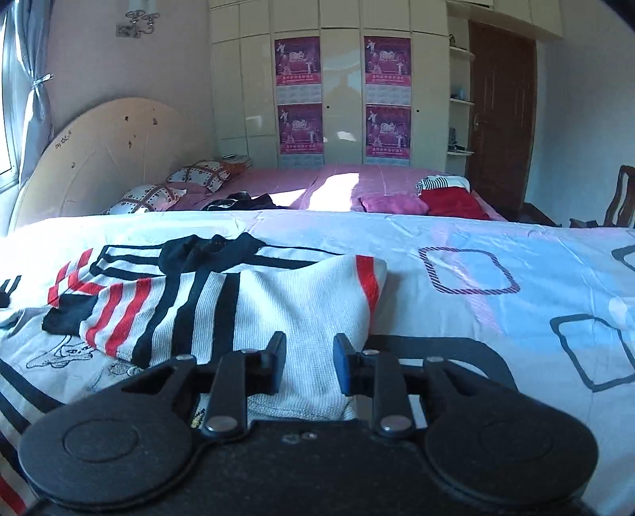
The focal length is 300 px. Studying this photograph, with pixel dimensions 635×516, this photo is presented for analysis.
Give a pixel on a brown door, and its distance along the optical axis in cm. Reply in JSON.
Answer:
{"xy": [500, 115], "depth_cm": 235.6}

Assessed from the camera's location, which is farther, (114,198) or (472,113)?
(472,113)

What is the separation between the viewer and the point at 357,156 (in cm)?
246.0

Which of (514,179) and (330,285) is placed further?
(514,179)

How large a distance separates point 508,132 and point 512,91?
19.59 inches

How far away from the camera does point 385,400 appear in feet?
0.22

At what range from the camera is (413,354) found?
0.751 ft

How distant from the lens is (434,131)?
223.5cm

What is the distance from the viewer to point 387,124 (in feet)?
7.45

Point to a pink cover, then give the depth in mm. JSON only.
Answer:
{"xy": [337, 182], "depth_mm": 1551}

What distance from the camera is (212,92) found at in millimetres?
2264

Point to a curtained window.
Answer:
[24, 91]

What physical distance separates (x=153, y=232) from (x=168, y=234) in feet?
0.14

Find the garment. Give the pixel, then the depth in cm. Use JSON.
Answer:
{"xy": [301, 313], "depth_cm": 26.2}

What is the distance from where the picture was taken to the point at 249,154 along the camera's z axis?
2567mm

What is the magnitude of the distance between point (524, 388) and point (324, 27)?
2710 mm

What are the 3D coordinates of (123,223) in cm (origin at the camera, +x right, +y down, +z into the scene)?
(-39.1, -9.7, 52.0)

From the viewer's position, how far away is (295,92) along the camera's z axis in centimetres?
222.9

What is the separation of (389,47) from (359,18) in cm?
36.0

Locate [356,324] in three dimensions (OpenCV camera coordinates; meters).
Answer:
(0.037, 0.045, 0.241)

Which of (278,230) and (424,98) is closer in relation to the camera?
(278,230)

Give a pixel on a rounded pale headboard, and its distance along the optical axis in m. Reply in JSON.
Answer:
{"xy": [107, 151], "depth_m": 1.217}

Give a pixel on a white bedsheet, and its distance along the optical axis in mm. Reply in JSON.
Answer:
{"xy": [456, 329], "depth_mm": 247}
